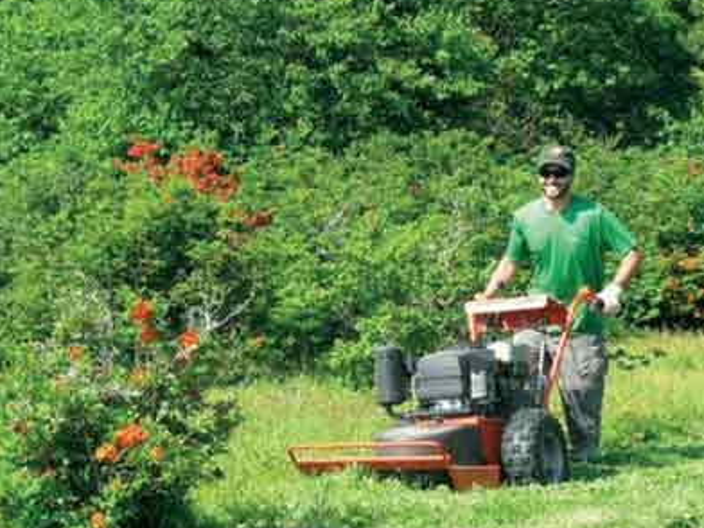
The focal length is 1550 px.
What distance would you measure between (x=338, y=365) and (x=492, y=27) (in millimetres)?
13699

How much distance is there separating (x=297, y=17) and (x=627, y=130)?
27.9 feet

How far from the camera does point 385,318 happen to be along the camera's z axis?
12.1m

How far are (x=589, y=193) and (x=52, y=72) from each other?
29.4 feet

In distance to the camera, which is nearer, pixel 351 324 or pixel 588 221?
pixel 588 221

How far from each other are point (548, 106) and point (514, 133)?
5.82ft

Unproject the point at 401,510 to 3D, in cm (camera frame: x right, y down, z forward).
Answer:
(24, 122, 763)

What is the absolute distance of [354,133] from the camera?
20.8 meters

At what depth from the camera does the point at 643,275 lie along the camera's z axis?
59.7 feet

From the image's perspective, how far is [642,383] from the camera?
13.4 m

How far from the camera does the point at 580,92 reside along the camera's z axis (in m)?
26.4

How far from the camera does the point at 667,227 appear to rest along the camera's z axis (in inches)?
736

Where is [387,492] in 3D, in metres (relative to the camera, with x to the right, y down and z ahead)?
(0.19, 1.21, 8.22)

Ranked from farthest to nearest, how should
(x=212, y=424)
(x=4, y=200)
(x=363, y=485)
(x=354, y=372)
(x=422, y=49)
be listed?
(x=422, y=49) → (x=4, y=200) → (x=354, y=372) → (x=363, y=485) → (x=212, y=424)

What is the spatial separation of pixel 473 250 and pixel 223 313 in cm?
257

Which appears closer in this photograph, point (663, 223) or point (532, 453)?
point (532, 453)

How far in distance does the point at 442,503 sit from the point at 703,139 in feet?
55.3

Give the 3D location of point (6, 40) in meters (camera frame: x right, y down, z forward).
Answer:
(-5.52, -3.57, 25.20)

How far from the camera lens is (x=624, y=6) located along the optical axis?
1062 inches

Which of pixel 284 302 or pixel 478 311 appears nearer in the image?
pixel 478 311

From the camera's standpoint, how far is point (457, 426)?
27.7 ft

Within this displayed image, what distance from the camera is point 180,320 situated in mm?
15342

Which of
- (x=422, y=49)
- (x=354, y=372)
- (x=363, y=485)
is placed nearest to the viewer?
(x=363, y=485)
